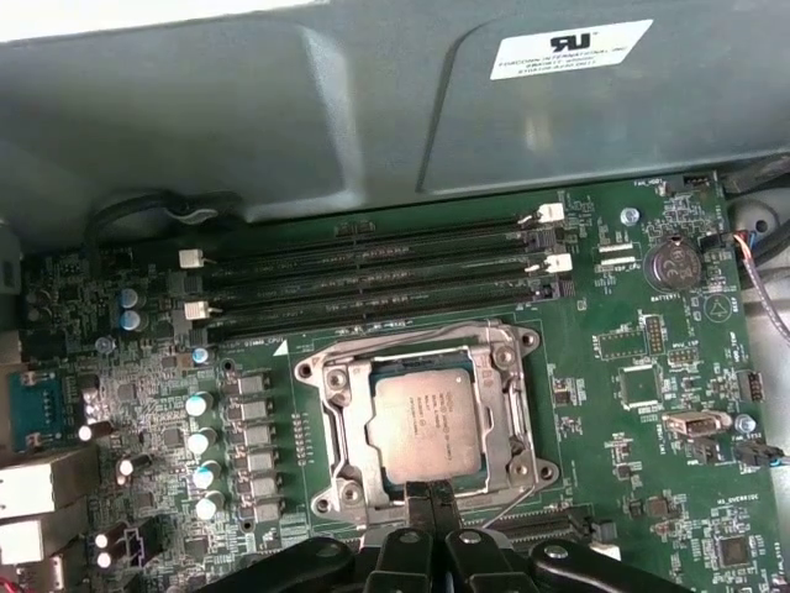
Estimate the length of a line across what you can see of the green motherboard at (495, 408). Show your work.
True size: about 27.7 cm
Endpoints: (100, 452), (759, 379)
Size in the image = sqrt((759 - 100)^2 + (452 - 379)^2) = 663 px
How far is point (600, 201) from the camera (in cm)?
21.1
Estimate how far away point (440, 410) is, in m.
0.196
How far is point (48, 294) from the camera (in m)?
0.204
